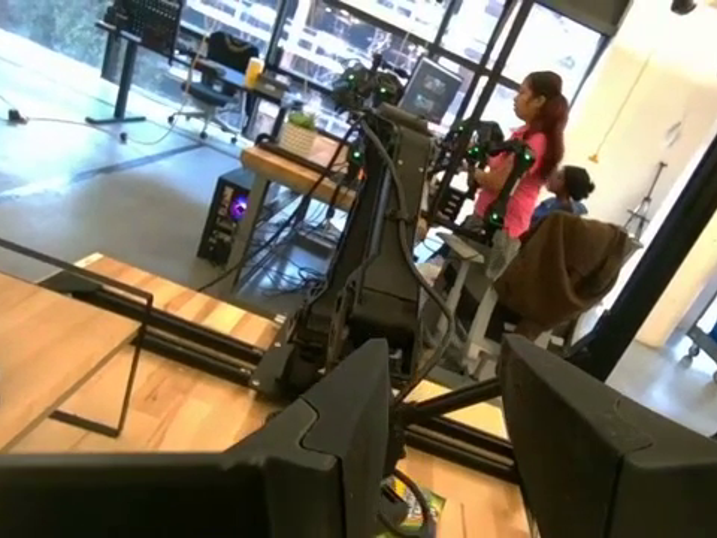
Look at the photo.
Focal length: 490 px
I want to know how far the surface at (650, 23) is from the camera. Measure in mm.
It's about 3844 mm away.
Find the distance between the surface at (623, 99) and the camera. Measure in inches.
Maybe 157.9 in.
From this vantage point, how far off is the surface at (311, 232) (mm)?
Maybe 3233 mm.
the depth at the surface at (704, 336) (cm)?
The depth is 412.5 cm.
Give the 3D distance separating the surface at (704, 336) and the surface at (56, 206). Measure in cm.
Around 506.5 cm.
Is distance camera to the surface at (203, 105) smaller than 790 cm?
Yes.
